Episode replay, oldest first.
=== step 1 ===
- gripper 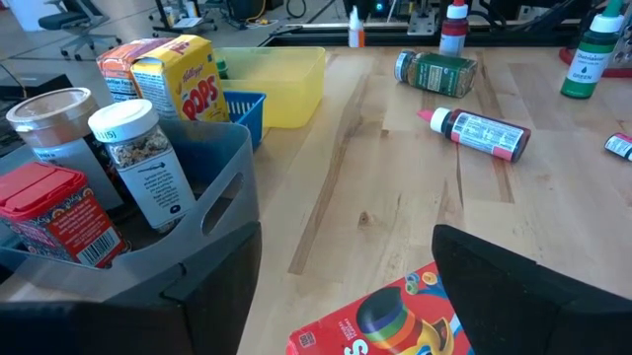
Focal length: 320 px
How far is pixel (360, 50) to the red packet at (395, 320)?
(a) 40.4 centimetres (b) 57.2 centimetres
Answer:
b
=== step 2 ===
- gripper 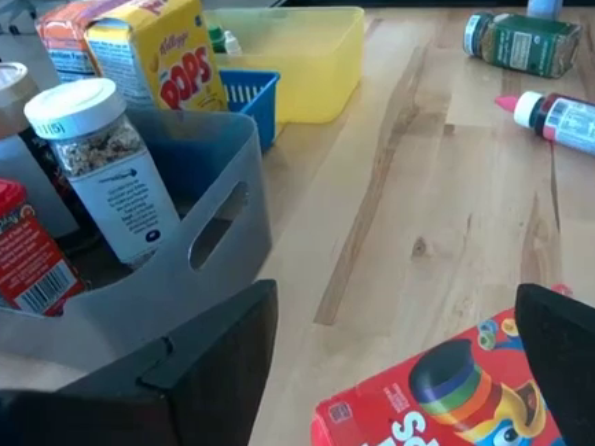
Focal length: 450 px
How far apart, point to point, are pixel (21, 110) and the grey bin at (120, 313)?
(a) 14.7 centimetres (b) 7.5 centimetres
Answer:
a
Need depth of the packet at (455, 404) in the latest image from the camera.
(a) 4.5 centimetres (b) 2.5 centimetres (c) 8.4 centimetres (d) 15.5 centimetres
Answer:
d
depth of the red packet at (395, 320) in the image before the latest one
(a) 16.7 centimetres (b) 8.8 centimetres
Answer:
a
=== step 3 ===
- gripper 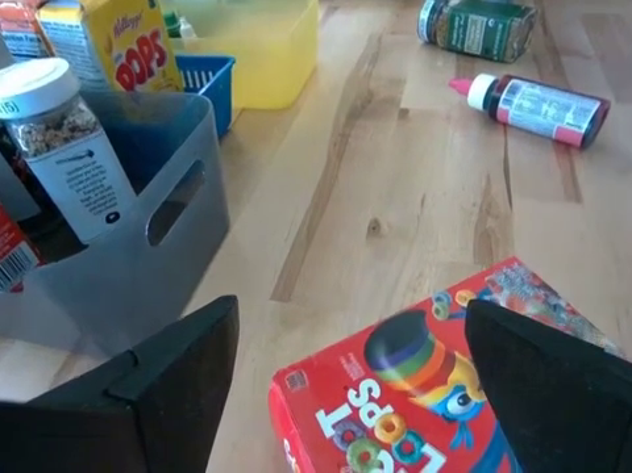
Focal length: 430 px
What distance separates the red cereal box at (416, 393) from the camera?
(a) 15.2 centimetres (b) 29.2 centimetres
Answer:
a
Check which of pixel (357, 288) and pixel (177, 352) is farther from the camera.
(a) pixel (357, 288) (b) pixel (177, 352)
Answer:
a
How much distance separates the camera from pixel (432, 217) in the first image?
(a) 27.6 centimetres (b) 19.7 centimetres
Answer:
a
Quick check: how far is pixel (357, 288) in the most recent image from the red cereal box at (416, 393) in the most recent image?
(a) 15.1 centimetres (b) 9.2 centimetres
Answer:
b
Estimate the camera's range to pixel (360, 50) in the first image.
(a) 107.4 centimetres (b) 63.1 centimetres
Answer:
b
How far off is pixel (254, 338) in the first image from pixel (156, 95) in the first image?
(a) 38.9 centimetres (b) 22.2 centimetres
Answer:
b
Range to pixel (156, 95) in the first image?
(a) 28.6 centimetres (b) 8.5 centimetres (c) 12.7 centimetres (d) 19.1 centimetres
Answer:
a
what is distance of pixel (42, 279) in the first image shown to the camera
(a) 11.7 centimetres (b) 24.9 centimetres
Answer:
b
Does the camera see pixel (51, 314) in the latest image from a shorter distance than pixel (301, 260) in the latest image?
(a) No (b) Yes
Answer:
b
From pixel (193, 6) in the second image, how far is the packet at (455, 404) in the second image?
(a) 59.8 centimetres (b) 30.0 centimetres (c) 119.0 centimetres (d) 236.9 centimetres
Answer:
b
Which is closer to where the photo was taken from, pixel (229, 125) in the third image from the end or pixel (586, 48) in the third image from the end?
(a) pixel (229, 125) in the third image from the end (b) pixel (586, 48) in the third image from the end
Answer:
a
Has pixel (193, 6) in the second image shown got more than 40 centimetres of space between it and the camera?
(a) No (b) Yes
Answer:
a
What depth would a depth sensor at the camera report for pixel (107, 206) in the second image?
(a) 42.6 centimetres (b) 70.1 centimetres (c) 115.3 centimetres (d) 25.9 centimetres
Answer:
d
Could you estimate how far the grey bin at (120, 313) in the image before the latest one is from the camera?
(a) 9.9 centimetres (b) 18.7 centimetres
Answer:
b
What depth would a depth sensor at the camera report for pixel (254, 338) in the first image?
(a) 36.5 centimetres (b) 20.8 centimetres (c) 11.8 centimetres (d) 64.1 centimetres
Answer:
b
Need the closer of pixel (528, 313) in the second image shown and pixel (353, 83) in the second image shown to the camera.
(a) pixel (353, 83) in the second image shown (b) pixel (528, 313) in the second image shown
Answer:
b
